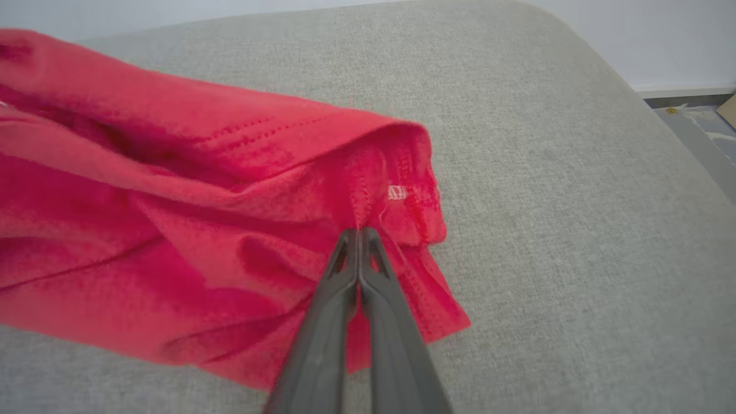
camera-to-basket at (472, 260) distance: not in view
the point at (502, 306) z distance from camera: 5 inches
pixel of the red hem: (397, 213)
